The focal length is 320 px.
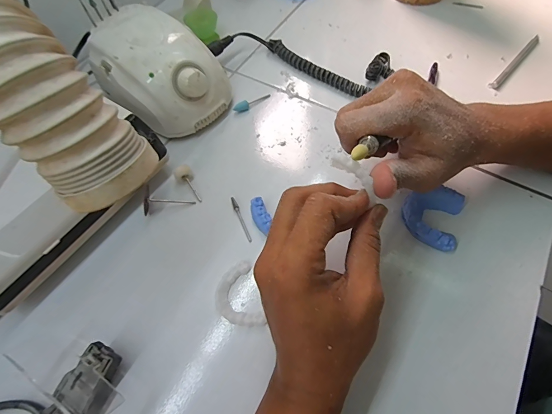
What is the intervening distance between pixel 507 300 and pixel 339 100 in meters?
0.276

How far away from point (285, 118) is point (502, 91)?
0.270 m

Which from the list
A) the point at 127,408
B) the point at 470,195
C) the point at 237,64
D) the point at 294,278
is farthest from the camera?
the point at 237,64

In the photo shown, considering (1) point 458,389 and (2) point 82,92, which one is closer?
(2) point 82,92

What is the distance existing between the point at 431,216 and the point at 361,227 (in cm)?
12.9

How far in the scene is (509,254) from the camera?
0.284 m

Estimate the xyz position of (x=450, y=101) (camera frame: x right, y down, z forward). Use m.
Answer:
(0.138, -0.083, 0.244)

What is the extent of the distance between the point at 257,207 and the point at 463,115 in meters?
0.194

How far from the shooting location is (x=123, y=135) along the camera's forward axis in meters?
0.206

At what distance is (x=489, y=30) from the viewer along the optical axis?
1.419 feet

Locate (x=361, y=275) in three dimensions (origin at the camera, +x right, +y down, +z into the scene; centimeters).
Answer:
(5.6, 4.5, 20.6)

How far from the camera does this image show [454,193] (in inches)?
11.91

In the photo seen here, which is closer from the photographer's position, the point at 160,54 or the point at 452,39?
the point at 160,54

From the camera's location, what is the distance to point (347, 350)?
0.194m

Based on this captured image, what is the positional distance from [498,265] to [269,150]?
253mm

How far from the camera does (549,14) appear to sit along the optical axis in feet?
1.447

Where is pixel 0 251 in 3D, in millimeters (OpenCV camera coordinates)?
(-206, 33, 264)

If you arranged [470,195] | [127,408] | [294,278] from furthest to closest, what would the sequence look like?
[470,195], [127,408], [294,278]

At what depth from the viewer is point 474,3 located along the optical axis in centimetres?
46.2

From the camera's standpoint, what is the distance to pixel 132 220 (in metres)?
0.339

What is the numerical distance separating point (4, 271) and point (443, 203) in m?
0.377

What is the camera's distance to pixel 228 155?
364 millimetres

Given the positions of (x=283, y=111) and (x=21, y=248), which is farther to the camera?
(x=283, y=111)
